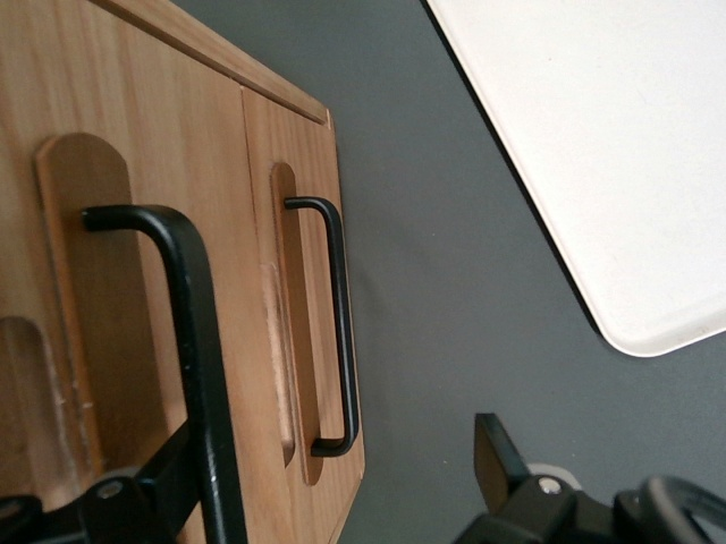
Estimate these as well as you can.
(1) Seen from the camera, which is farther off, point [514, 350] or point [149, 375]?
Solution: point [514, 350]
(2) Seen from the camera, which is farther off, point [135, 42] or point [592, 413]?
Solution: point [592, 413]
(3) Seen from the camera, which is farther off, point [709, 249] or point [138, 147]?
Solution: point [709, 249]
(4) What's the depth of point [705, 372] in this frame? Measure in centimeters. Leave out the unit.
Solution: 35.0
